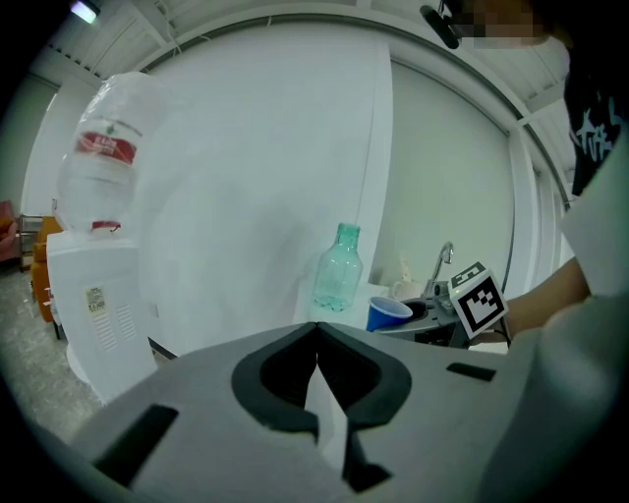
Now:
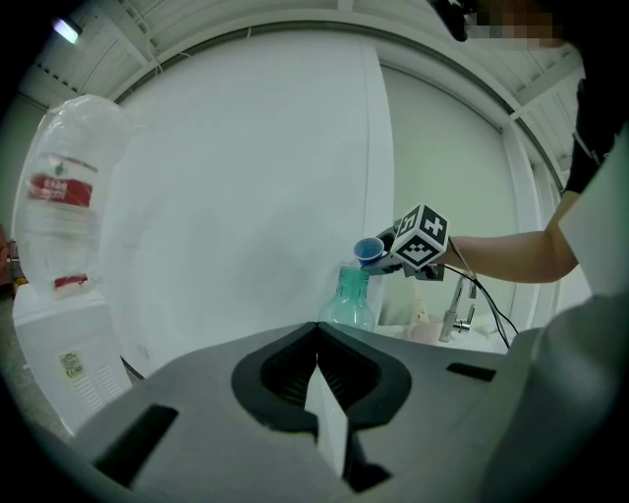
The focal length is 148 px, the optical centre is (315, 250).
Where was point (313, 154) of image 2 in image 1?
[323, 139]
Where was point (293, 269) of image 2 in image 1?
[301, 228]
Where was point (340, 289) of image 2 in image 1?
[337, 238]
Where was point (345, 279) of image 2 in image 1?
[342, 231]
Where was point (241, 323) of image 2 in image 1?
[253, 273]
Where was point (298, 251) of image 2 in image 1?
[306, 214]
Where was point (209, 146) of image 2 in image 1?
[235, 126]
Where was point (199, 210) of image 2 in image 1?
[224, 178]
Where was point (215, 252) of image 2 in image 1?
[237, 213]
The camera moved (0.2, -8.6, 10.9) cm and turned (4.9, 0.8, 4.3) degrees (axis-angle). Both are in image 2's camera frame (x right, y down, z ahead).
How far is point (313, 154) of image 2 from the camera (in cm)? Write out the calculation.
Same point in image 1: (323, 139)
Lens distortion: too large to triangulate
Depth by eye ~ 43.7 cm
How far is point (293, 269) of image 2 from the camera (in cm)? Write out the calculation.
Same point in image 1: (301, 228)
Lens distortion: small
Without the rotation = (301, 228) rotated by (-4.9, -0.8, -4.3) degrees = (298, 242)
Shift in y = 242 - 269 = -27 px
Pixels from centre = 242 - 250 = -8 px
Depth = (focal length * move down - pixels from centre * move ahead) / shift = (148 * (-8.6) - (-8) * 10.9) / (-27) = (-1272.8 - (-87.2)) / (-27) = -1185.6 / (-27) = 43.9 cm
